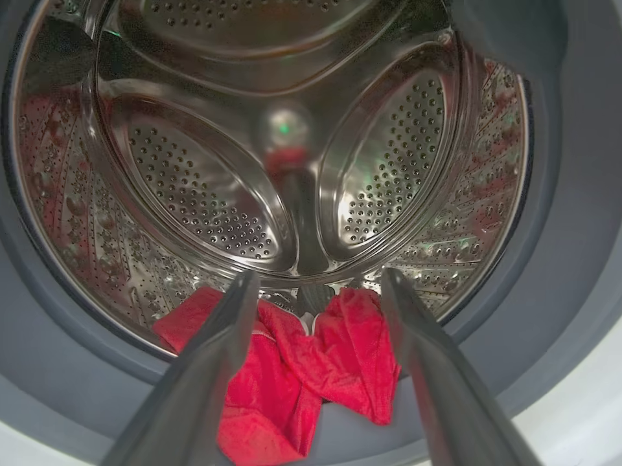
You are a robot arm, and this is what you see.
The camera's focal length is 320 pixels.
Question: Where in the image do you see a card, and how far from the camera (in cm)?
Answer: I can't spot any card.

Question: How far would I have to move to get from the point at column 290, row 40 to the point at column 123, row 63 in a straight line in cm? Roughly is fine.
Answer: 19 cm

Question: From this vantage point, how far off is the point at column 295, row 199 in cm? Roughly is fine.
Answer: 45 cm

